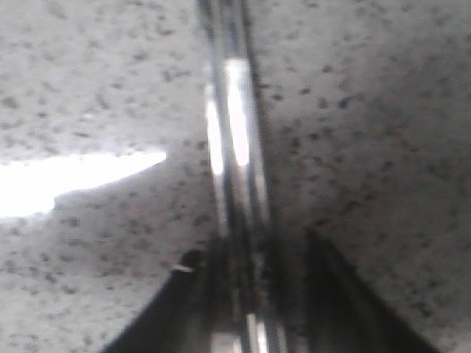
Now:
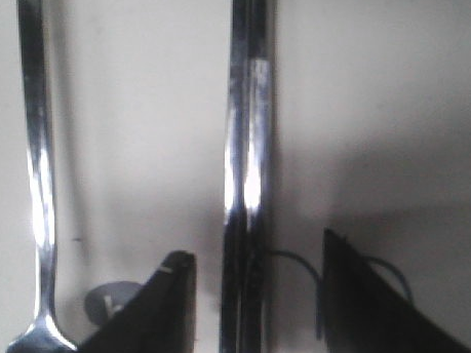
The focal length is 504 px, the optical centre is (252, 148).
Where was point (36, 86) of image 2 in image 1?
out of view
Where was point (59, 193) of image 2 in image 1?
out of view
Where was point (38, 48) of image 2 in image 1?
out of view
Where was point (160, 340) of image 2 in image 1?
on the gripper
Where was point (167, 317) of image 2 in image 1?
on the gripper
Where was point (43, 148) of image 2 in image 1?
out of view
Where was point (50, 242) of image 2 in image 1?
out of view
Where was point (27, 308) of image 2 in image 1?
out of view
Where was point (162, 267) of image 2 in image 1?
on the gripper
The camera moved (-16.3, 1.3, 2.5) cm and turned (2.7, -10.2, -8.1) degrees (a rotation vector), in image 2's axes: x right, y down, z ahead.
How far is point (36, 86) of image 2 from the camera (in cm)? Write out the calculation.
Match in image 1: out of view, so can't triangulate
Depth by eye ≈ 13.4 cm
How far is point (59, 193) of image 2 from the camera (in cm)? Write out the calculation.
Match in image 1: out of view, so can't triangulate
Depth by eye ≈ 14.0 cm
